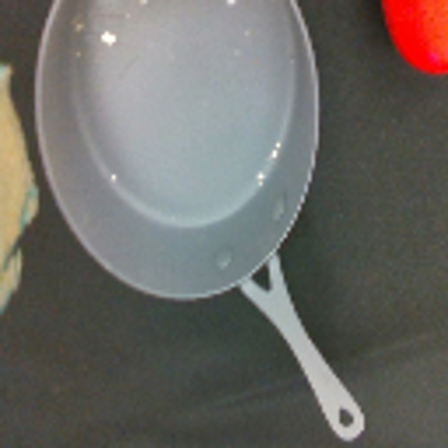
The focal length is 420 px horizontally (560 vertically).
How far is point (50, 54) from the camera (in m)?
0.172
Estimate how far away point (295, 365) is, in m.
0.267
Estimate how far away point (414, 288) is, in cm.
24.6
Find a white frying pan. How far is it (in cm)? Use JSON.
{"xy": [180, 138], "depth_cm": 21.1}
